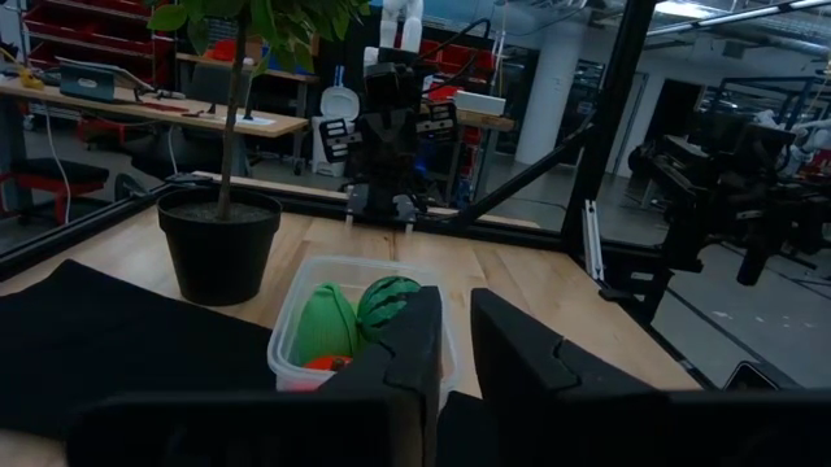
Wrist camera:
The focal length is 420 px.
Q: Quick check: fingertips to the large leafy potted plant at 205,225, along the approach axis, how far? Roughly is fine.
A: Estimated 28 cm.
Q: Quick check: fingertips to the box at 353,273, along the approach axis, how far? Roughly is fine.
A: Estimated 28 cm.
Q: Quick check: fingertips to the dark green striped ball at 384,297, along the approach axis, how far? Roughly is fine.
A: Estimated 19 cm.
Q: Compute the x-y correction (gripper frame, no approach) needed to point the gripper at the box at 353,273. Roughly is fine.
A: To line the gripper up with the box at 353,273 in its own frame, it should move 7 cm to the left and 12 cm down.
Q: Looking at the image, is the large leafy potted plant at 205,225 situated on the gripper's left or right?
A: The answer is left.
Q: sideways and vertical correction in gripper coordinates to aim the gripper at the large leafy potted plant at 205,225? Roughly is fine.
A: Aligning the claw with the large leafy potted plant at 205,225 in the gripper frame takes 21 cm to the left and 7 cm down.
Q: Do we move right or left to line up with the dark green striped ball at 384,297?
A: Looks like left.
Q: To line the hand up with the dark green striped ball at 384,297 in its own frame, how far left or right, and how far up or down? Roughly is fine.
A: The in-plane displacement from the gripper axis to the dark green striped ball at 384,297 amounts to 4 cm to the left and 10 cm down.
